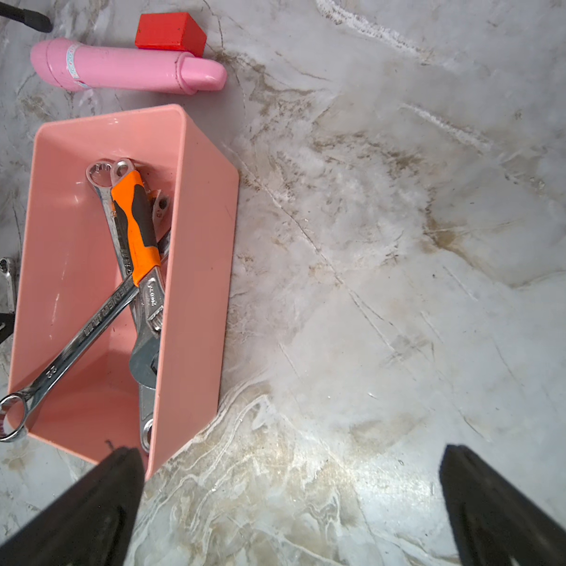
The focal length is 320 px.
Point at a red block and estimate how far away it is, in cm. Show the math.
Location: (169, 32)
Endpoints: (138, 26), (206, 36)
Apparent span = sqrt((206 - 138)^2 + (36 - 26)^2) = 69 px
Physical span: about 6.3 cm
Distance = focal length * physical span / apparent span = 320 * 6.3 / 69 = 29.2 cm
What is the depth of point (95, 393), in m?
0.306
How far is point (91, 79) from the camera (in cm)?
32.2
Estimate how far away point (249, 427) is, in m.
0.272
